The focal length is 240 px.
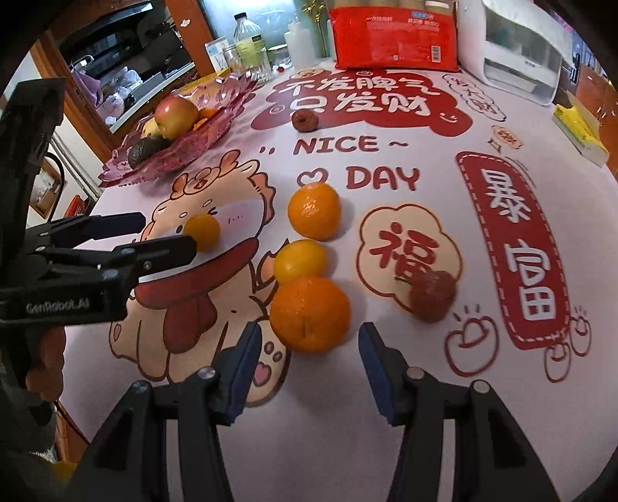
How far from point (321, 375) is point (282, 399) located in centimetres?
3.0

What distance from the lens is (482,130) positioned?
0.214 meters

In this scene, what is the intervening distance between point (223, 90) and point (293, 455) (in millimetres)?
481

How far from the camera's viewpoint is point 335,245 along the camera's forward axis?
0.175m

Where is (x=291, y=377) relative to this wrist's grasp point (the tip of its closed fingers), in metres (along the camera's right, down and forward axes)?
(-0.013, 0.034, 0.008)

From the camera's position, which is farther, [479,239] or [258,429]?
[479,239]

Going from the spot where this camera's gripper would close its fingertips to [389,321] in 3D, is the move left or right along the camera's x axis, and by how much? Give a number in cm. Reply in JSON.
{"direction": "right", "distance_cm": 5.0}

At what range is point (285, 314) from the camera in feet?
0.387

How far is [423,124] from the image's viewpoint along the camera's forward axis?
0.231m

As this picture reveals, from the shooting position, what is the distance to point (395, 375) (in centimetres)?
7.6

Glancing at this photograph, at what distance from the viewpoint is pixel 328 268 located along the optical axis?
0.167m

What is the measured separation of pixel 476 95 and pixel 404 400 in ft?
1.621

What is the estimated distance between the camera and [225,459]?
115 millimetres

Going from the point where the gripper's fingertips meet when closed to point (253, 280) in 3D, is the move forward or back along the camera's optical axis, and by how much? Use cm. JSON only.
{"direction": "forward", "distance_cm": 4.5}

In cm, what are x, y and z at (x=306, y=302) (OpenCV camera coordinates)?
(-0.2, 1.8, 11.8)

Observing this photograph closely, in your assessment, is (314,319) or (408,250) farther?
(408,250)

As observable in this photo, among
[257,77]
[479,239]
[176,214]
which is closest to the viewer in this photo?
[479,239]

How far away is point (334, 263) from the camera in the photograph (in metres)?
0.168

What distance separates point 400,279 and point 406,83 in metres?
0.380

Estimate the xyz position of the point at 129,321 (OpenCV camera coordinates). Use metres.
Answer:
(-0.181, 0.056, 0.181)

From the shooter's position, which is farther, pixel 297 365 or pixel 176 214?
pixel 176 214

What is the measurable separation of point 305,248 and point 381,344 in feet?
0.254

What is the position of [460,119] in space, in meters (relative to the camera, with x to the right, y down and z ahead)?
(0.208, -0.203, 0.230)

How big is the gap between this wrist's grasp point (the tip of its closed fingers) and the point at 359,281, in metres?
0.051

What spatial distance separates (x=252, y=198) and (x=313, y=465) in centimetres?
22.5

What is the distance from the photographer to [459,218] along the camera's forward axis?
0.164 metres

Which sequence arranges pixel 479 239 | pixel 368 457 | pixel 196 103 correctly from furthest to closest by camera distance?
pixel 196 103 → pixel 479 239 → pixel 368 457
